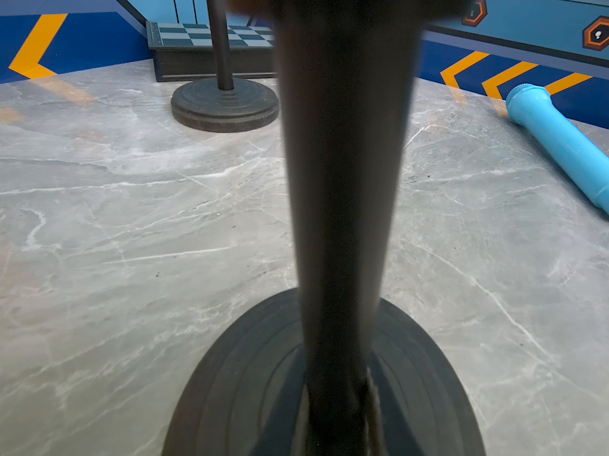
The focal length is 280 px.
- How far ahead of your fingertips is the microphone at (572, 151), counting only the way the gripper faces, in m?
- Close to 0.215 metres.
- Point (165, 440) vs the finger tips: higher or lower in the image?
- In the image, point (165, 440) appears lower than the finger tips.
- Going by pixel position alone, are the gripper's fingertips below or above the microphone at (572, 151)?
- In the picture, the gripper's fingertips are below the microphone at (572, 151).
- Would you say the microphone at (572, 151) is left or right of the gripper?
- Right.
